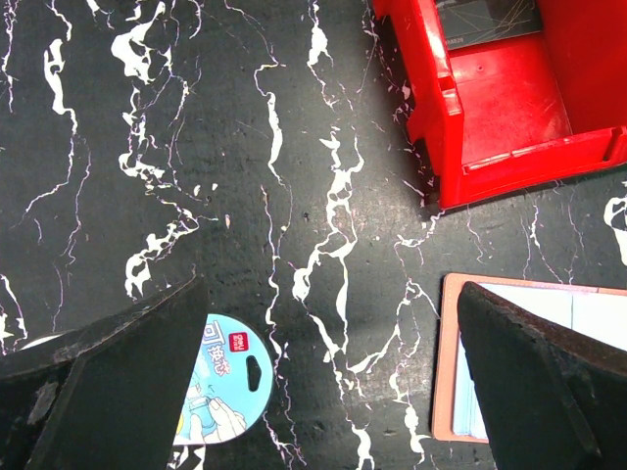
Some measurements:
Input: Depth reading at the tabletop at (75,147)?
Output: 28.8 cm
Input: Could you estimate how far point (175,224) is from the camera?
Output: 28.1 cm
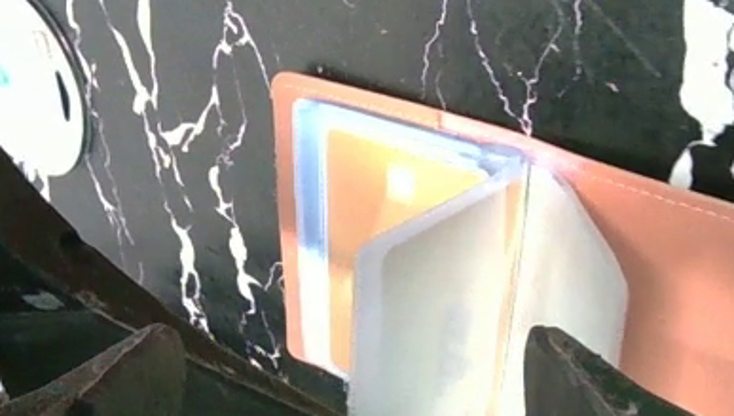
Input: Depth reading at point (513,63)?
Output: 20.0 cm
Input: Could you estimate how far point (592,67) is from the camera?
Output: 18.7 cm
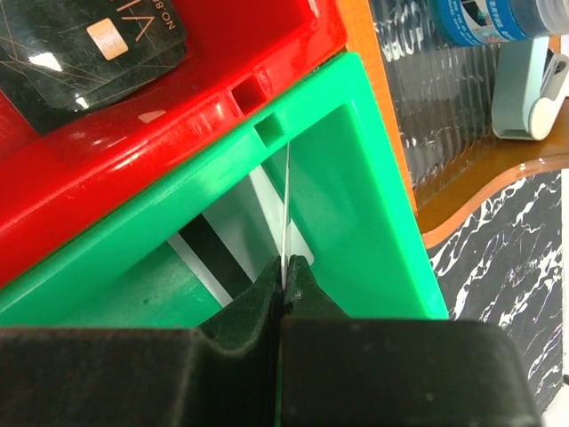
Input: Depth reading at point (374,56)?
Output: 17.4 cm
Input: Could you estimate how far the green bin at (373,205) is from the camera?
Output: 12.9 cm
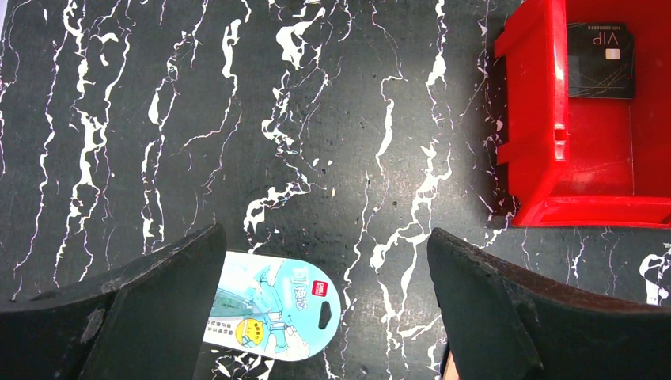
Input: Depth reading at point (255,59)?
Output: 29.1 cm
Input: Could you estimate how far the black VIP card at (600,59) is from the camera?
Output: 27.1 cm
